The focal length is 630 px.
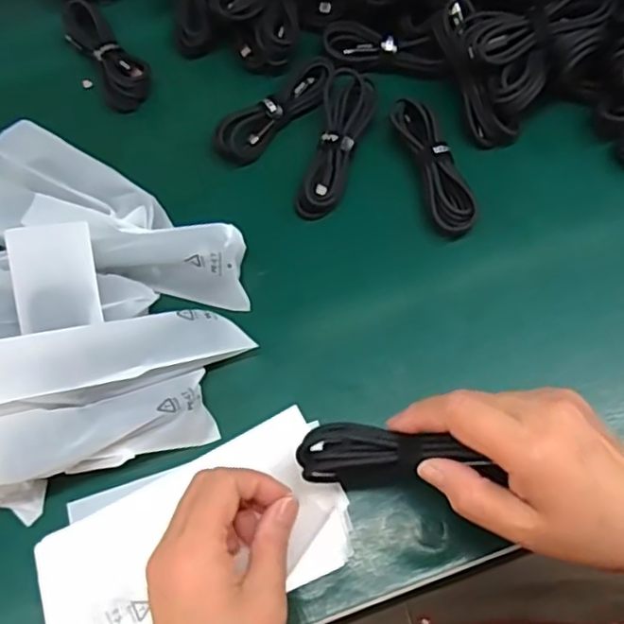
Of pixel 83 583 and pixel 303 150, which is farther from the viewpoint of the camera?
pixel 303 150

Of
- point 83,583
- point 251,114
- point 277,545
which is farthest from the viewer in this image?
point 251,114

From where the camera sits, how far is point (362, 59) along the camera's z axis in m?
0.493

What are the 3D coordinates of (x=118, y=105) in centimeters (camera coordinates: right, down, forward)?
(-15.5, -16.6, 50.5)

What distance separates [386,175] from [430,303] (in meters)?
0.101

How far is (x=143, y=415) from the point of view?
360 mm

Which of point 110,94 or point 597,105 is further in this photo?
point 110,94

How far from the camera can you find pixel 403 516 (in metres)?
0.368

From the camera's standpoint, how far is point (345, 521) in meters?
0.369

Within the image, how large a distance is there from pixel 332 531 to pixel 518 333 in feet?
0.582

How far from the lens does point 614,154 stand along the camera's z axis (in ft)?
1.505

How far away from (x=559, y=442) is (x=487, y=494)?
0.134 ft

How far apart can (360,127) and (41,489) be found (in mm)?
325

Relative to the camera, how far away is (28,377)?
339mm

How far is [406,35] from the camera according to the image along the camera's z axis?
498mm

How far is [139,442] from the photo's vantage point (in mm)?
368

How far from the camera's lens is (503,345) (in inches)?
16.32

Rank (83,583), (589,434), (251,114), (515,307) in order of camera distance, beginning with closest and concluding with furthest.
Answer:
1. (589,434)
2. (83,583)
3. (515,307)
4. (251,114)

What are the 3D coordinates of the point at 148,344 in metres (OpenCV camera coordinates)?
(-0.098, 0.020, 0.378)

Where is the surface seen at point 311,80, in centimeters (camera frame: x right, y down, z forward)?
(0.0, -18.3, 49.8)

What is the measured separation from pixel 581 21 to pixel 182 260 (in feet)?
1.067

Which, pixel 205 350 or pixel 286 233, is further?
pixel 286 233
